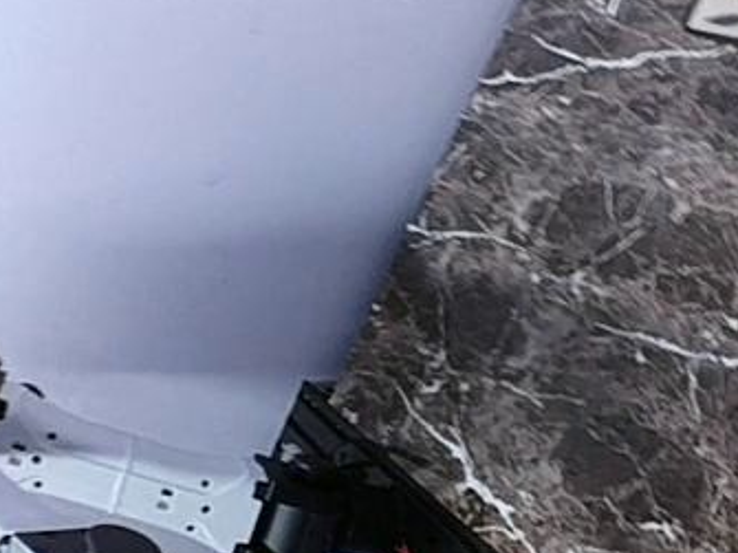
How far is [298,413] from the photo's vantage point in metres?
0.779

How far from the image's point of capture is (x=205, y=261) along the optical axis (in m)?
0.698

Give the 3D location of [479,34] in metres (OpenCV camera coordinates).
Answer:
(0.112, -0.258, 0.770)

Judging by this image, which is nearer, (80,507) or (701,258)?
(701,258)

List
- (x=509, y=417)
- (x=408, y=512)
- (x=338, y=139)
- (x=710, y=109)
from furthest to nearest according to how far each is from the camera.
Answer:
(x=338, y=139) > (x=408, y=512) > (x=509, y=417) > (x=710, y=109)

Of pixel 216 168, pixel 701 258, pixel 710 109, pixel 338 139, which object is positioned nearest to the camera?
pixel 701 258

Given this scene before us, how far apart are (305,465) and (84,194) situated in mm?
306

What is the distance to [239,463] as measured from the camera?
1.683 ft

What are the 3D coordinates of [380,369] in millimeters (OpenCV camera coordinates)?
(10, 86, 697)

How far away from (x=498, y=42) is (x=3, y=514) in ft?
2.013

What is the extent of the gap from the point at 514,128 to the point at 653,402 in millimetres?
299

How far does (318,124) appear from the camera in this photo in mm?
714

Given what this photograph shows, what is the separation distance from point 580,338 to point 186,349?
37.7cm

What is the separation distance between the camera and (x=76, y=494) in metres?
0.460

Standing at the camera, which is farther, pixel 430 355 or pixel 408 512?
pixel 430 355

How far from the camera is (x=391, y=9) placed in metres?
0.718

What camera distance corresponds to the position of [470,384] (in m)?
0.598

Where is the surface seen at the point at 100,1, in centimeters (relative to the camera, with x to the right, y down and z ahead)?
(-23.1, -23.4, 58.9)

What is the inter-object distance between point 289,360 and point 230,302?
9.2cm

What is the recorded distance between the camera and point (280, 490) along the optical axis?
1.643 feet

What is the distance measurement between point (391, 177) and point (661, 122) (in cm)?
30.8

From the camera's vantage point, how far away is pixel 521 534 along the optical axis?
50.8cm

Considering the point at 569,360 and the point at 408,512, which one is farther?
the point at 408,512
